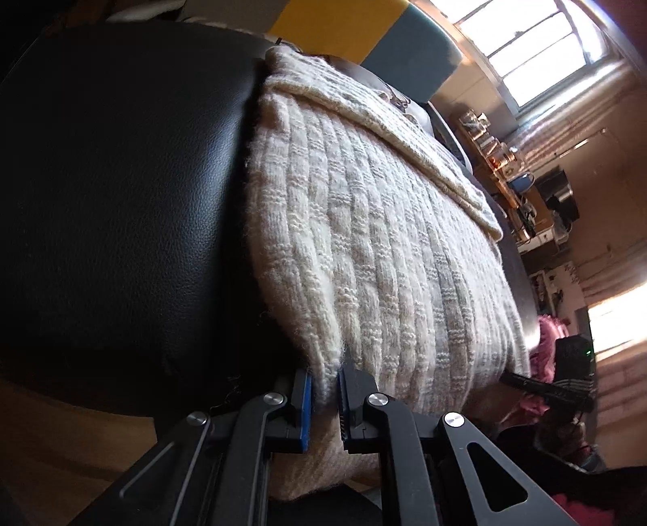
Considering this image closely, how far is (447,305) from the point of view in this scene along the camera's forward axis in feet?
0.59

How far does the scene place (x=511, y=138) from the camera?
3.786 ft

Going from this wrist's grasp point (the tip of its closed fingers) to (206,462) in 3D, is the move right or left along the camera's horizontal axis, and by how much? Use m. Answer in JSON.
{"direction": "left", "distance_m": 0.036}

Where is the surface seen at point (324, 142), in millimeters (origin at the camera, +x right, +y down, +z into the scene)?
(1, -117, 183)

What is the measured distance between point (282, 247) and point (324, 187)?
0.06m

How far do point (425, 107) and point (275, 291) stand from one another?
1.20 metres

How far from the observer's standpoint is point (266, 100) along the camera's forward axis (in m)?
0.17

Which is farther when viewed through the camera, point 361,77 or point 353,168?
point 361,77

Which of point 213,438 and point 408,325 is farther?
point 408,325

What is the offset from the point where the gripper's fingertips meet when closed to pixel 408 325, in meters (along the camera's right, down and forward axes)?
(0.055, -0.008, 0.022)

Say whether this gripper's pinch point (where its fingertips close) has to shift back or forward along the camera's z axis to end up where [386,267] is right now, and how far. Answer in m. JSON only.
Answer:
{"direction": "forward", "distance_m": 0.032}

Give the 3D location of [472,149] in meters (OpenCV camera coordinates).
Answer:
(0.815, -0.727, 1.032)

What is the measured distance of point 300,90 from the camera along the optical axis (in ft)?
0.61

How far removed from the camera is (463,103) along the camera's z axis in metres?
1.03

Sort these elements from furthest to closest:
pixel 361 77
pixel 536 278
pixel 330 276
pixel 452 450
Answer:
pixel 536 278, pixel 361 77, pixel 330 276, pixel 452 450

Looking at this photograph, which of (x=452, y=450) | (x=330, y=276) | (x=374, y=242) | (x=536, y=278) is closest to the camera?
(x=452, y=450)

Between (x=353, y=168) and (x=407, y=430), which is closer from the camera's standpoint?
(x=407, y=430)

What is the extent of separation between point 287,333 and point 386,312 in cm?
6.5

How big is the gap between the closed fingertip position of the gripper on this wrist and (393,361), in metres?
0.04

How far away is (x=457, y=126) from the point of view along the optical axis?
109.1 centimetres

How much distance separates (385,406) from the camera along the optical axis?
81 millimetres

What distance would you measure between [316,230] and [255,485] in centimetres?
13.1

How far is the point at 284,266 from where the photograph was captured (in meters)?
0.12

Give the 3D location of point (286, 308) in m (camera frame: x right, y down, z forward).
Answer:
(-0.017, 0.012, 0.119)

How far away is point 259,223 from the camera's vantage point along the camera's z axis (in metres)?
0.13

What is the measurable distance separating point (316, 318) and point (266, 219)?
0.197ft

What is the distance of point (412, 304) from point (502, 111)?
1808mm
